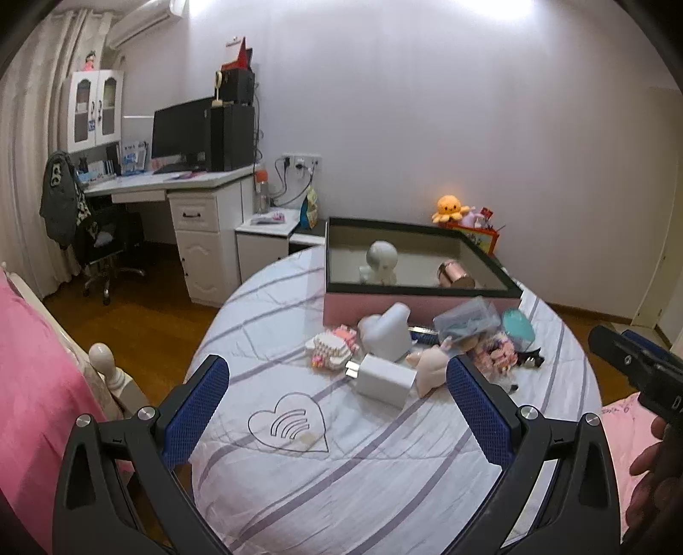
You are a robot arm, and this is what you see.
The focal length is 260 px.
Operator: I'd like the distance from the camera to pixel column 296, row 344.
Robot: 0.28 m.
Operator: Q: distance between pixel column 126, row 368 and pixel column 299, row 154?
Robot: 1.51 m.
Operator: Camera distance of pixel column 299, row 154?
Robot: 1.42 m.
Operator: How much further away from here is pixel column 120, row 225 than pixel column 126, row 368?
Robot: 0.38 m.
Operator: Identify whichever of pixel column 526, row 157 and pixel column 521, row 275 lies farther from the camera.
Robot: Pixel column 521, row 275.
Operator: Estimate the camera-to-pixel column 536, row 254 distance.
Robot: 1.44 m.
